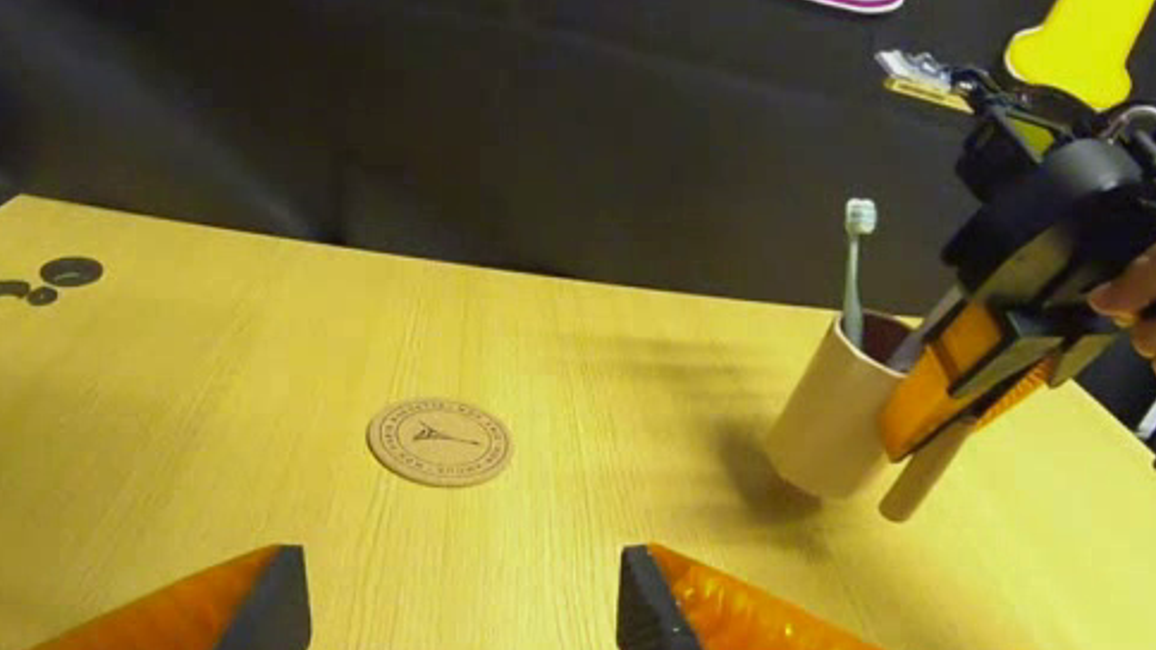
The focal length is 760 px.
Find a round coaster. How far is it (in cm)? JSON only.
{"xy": [438, 443], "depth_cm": 46.4}
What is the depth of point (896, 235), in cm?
67.6
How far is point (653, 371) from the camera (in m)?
0.59
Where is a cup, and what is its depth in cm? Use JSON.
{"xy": [834, 412], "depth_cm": 37.1}
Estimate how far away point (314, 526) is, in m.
0.37
